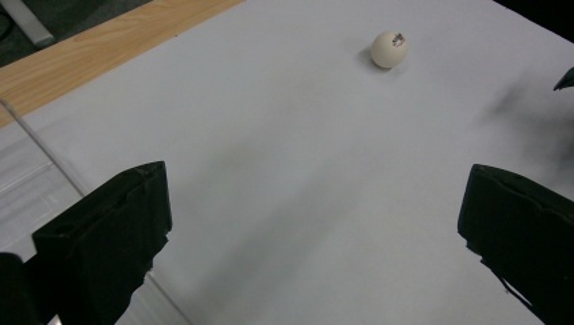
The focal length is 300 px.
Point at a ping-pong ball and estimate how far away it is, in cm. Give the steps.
Location: (389, 46)
Endpoints: (389, 31), (389, 68)
Apparent size = 68 - 31 = 37 px
Physical size ≈ 3.9 cm
Depth = focal length × physical size / apparent size = 300 × 3.9 / 37 = 31.6 cm
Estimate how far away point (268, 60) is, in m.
0.334
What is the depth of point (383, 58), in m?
0.327
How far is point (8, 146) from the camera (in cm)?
25.2
